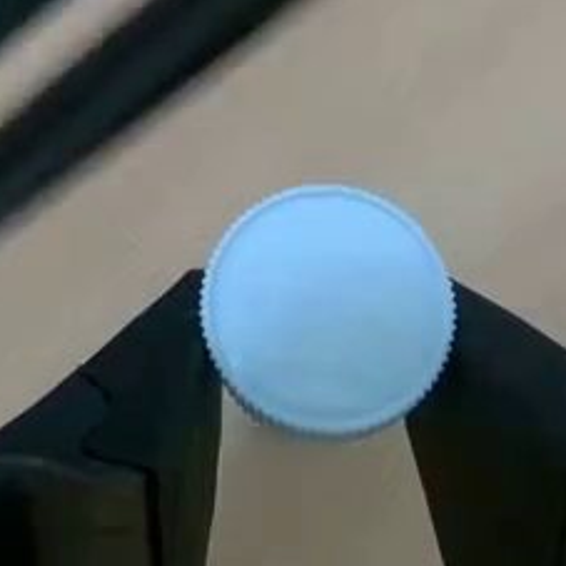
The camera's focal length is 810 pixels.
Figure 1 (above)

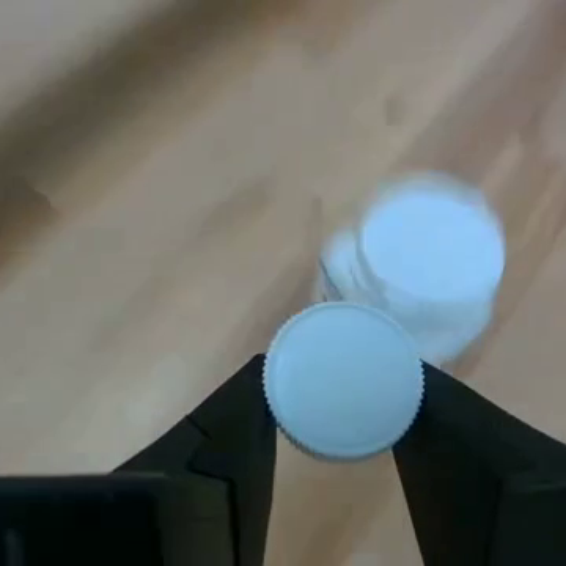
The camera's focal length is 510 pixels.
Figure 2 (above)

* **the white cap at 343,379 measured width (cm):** 2.6
